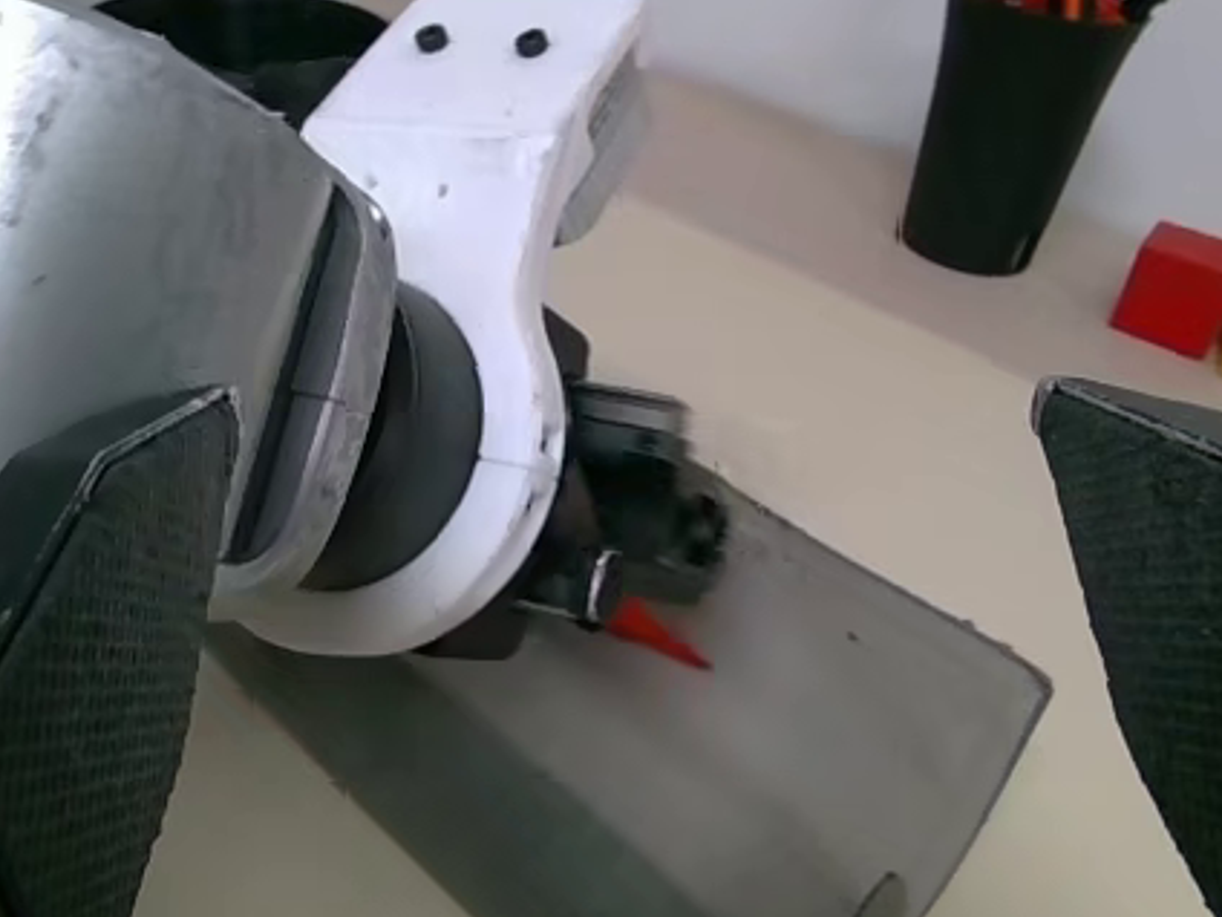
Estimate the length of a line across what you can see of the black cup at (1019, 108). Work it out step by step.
Physical size ≈ 11.0 cm
Opposite edges: (979, 272), (1043, 15)
Size in pixels = √((1043 - 979)² + (272 - 15)²) = 265 px
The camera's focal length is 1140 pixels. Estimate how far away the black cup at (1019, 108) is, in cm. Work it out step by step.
Distance from the camera = focal length · physical size / size in pixels = 1140 · 11.0 / 265 = 47.3 cm
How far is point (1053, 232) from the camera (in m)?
0.541
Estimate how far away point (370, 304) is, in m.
0.131
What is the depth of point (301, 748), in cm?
24.2
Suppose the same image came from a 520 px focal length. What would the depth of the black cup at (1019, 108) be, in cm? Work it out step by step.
Distance from the camera = focal length · physical size / size in pixels = 520 · 11.0 / 265 = 21.6 cm
